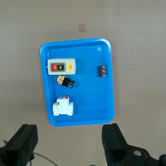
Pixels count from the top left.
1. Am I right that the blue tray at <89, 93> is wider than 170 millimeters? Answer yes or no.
Yes.
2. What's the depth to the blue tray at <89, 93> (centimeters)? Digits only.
60.1
